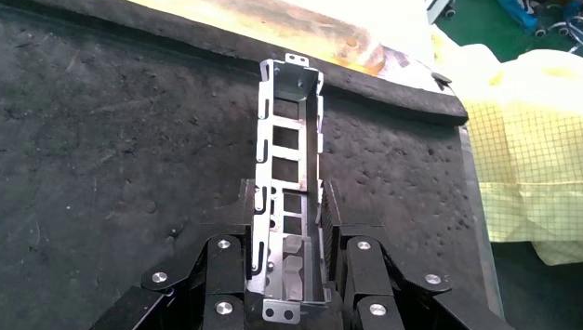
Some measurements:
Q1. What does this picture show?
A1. A silvery metal frame with rectangular cutouts sits between the black fingers of a gripper over a dark, worn surface, with pale yellow grid-patterned fabric off to the right.

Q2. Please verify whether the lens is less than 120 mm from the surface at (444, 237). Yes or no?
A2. No

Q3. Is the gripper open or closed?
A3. It is partly open, with its fingers on either side of a metal part.

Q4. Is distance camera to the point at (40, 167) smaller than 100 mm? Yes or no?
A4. No

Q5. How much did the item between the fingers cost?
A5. The photo can't show what it cost.

